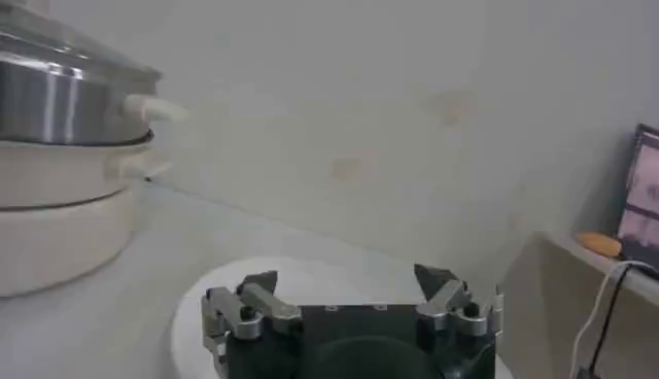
What's the camera's distance to the spot at pixel (204,248)?
[A] 48.8 centimeters [B] 100.8 centimeters
Answer: A
Camera distance of the spot at pixel (439,95)?
[A] 61.6 centimeters [B] 29.8 centimeters
Answer: A
how far between the spot at pixel (123,180) and the spot at pixel (204,248)
[A] 8.3 centimeters [B] 36.9 centimeters [C] 77.9 centimeters [D] 17.5 centimeters
Answer: D
Is the spot at pixel (461,26) nearer the camera than the spot at pixel (583,205), or is it the reverse?
[A] the spot at pixel (461,26) [B] the spot at pixel (583,205)
Answer: A
